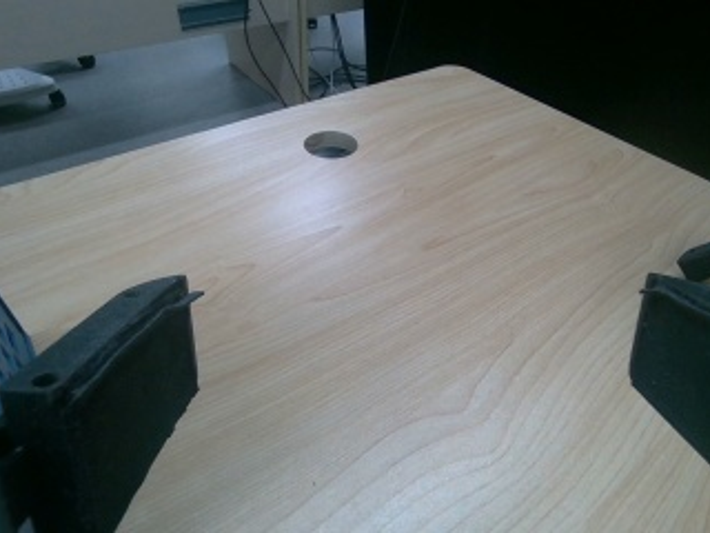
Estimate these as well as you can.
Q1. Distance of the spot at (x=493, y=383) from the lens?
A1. Around 10.4 in.

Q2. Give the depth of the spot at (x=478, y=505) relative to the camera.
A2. Its depth is about 8.6 in.

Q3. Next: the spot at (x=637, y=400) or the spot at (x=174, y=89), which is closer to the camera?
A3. The spot at (x=637, y=400) is nearer.

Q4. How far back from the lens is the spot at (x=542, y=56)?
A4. 52.2 in.

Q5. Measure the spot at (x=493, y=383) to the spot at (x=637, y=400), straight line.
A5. Approximately 3.1 in.

